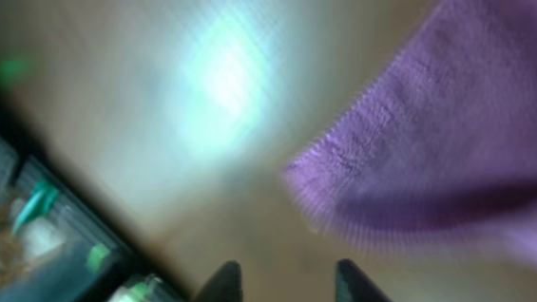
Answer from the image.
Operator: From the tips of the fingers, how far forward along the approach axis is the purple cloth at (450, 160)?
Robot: 0.100 m.
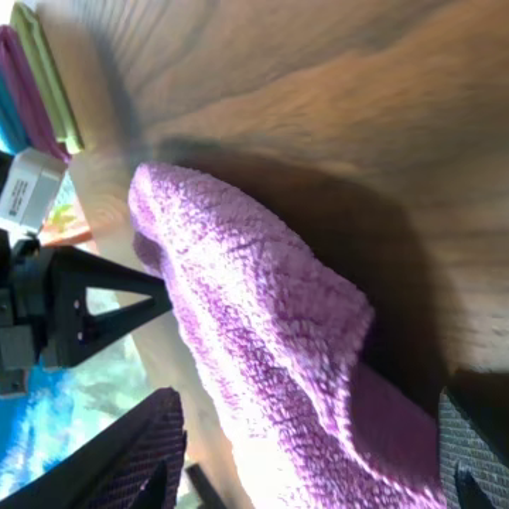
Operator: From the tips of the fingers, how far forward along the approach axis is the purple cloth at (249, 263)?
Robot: 0.035 m.
